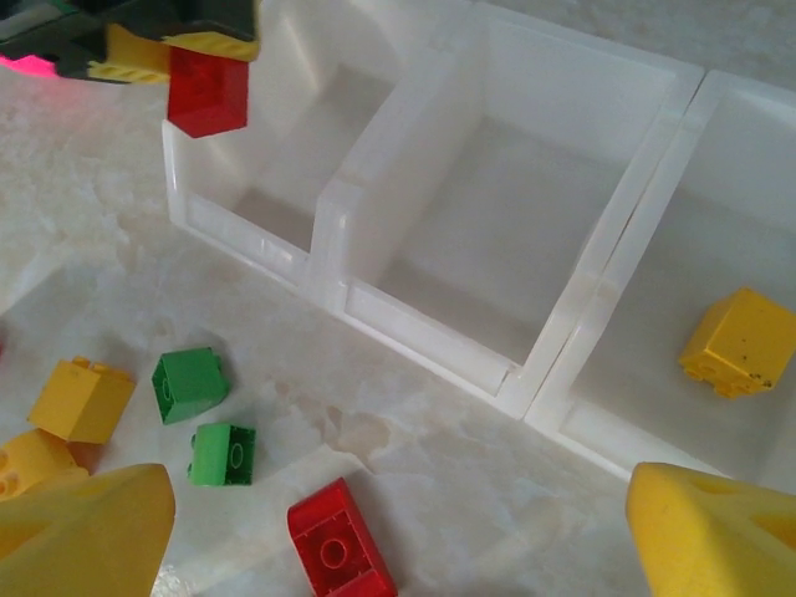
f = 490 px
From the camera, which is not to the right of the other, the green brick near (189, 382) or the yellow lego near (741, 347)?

The green brick.

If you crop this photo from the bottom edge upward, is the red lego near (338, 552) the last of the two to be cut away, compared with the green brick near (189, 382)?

No.

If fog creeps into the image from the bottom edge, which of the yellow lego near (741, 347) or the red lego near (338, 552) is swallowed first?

The red lego.

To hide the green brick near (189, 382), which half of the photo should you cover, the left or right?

Left.

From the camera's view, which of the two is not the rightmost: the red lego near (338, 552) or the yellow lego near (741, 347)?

The red lego.

